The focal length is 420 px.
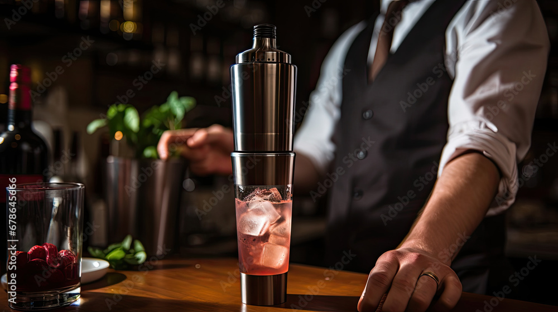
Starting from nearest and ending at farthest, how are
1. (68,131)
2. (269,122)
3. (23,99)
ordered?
(269,122) → (23,99) → (68,131)

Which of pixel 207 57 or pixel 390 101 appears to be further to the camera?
pixel 207 57

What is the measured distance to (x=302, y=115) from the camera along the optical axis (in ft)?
12.0

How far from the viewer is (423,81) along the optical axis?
1.28 metres

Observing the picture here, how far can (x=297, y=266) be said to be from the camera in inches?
33.5

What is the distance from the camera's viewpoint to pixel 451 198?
31.9 inches

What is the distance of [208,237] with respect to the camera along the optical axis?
2459 millimetres

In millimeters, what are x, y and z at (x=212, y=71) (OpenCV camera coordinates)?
(-476, -612, 3018)

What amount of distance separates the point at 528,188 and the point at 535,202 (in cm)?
13

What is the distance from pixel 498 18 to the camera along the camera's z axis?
1.05 m

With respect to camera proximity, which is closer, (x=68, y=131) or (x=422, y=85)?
(x=422, y=85)

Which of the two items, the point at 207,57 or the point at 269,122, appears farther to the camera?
the point at 207,57

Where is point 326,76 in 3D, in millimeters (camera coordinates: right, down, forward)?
(187, -312, 1645)

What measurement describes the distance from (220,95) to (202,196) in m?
0.84

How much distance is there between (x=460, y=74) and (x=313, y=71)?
245 centimetres

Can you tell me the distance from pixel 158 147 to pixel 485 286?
3.13 ft

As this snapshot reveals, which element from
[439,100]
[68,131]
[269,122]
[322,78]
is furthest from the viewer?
[68,131]

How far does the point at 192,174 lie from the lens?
103 inches

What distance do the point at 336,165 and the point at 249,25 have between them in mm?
2176

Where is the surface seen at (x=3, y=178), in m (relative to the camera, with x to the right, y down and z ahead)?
(-0.50, 0.04, 0.75)

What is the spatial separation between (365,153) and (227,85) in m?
2.06

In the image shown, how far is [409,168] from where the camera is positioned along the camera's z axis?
1.29 metres

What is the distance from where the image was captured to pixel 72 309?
569 mm
